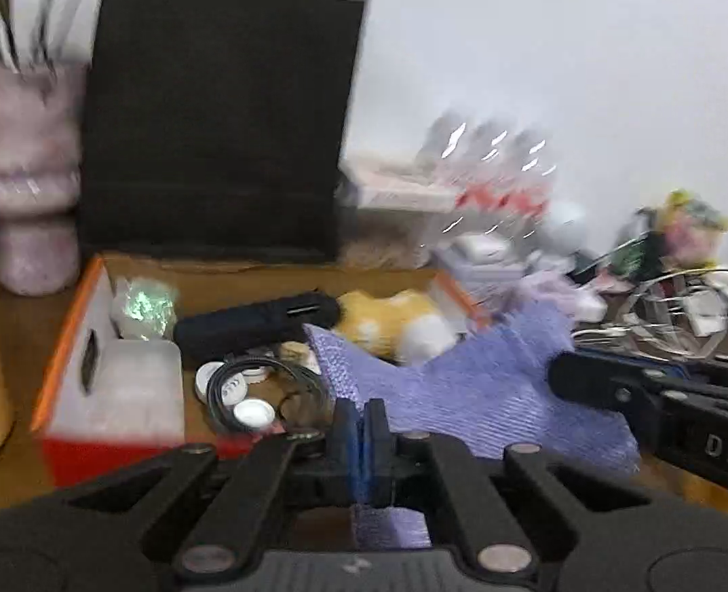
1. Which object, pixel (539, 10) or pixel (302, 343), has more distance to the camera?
pixel (539, 10)
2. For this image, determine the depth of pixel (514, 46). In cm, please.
56.9
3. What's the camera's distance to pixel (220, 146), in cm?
43.9
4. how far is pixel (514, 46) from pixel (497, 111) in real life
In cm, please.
9.0
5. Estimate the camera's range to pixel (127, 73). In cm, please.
38.3
